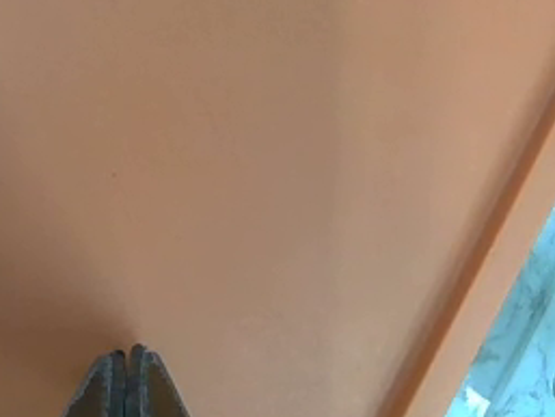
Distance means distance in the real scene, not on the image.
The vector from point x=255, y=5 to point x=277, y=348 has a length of 6.0 cm.
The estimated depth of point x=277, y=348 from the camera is 15.5 cm.
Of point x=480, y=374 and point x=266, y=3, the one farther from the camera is point x=480, y=374.
